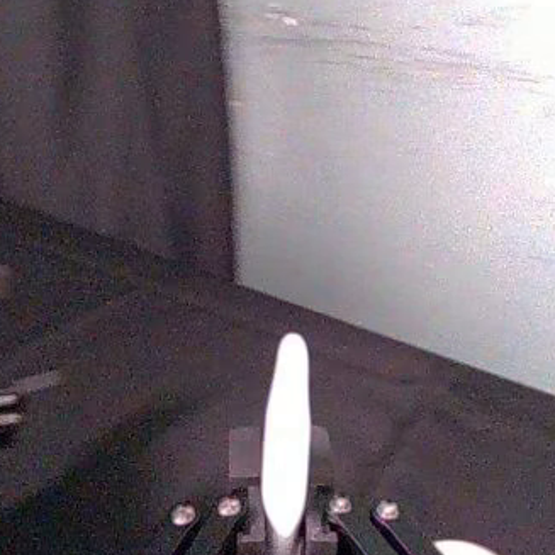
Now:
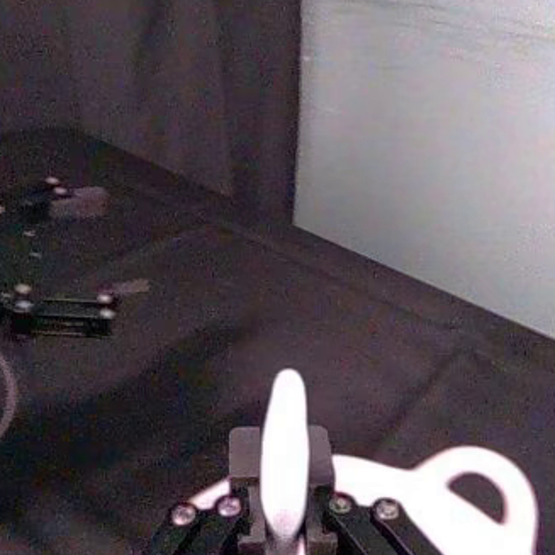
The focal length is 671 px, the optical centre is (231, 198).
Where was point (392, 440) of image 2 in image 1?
hidden
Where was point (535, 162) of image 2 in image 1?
[475, 191]
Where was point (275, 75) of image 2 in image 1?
[203, 122]
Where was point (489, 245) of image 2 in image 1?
[438, 280]
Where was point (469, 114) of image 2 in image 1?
[404, 148]
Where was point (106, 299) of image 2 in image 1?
[7, 400]
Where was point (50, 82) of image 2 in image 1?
out of view
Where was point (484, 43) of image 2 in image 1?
[412, 74]
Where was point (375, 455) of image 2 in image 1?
hidden
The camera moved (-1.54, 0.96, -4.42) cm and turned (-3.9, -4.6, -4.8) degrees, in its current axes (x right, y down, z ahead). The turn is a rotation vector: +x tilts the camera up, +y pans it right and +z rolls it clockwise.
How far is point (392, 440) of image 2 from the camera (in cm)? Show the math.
Match in image 1: hidden, so can't triangulate
Depth ≈ 40.6 cm
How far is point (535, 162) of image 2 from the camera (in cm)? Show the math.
Match in image 1: (475, 191)
Lens distortion: small
Without the rotation = (475, 191) rotated by (3.9, 4.6, 4.8) degrees = (540, 168)
Shift in y = 168 - 162 = 6 px, too small to triangulate
Depth ≈ 75.5 cm
